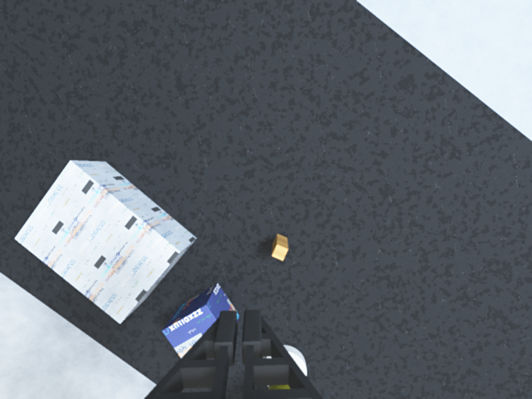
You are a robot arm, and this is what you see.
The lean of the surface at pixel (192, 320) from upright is 90°.
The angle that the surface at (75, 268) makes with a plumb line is 90°.
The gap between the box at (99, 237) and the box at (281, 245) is 14.8 centimetres.
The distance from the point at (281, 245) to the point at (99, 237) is 29.8 centimetres.
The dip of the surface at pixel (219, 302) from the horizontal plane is 90°.
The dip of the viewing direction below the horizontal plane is 82°.
